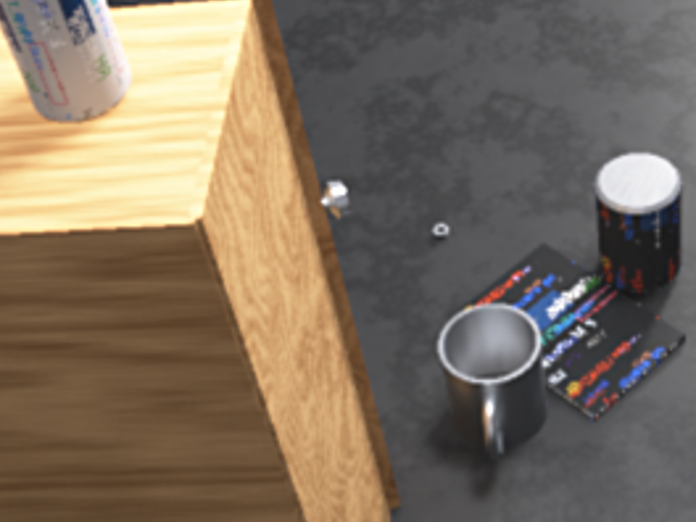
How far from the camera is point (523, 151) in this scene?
144.3cm

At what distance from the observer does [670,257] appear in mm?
1263

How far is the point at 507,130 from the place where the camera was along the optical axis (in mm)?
1468

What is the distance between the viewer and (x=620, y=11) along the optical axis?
156.9 centimetres
